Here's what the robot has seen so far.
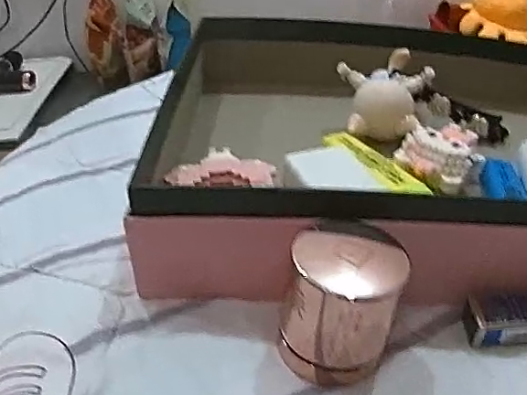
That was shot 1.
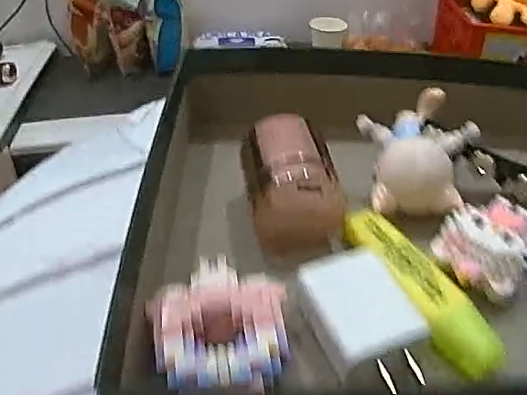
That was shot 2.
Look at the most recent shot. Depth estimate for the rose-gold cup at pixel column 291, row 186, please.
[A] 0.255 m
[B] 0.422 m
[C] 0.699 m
A
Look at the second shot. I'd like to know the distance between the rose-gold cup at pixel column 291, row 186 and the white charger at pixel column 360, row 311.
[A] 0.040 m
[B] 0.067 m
B
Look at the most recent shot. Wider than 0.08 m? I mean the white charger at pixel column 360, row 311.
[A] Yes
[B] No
B
